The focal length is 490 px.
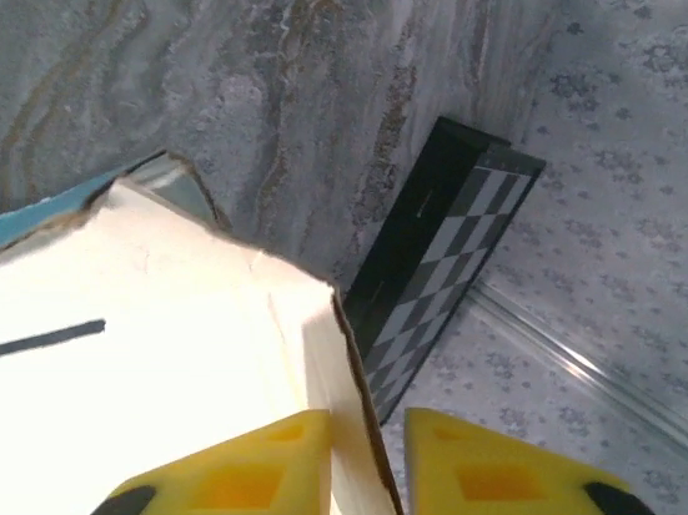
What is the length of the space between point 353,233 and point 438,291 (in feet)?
0.436

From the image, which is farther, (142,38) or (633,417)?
(633,417)

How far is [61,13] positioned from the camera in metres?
0.135

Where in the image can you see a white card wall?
(325, 357)

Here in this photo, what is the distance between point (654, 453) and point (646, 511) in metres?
0.779

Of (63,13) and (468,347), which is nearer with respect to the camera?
(63,13)

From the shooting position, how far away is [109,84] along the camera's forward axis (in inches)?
6.16

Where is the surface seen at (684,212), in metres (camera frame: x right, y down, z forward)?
(0.320, -0.042, 0.447)

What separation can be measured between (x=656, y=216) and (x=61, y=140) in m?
0.512

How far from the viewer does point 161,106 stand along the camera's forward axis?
175mm

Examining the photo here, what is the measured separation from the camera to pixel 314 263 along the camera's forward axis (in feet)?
1.071

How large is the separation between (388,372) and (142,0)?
0.388 m

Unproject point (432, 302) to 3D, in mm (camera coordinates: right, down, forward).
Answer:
(81, 41, 449)

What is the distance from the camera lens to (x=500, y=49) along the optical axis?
352mm

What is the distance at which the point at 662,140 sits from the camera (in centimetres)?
41.4

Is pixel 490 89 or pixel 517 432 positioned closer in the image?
pixel 490 89

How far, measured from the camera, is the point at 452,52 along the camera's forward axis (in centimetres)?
30.4

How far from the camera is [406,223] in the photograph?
362 mm
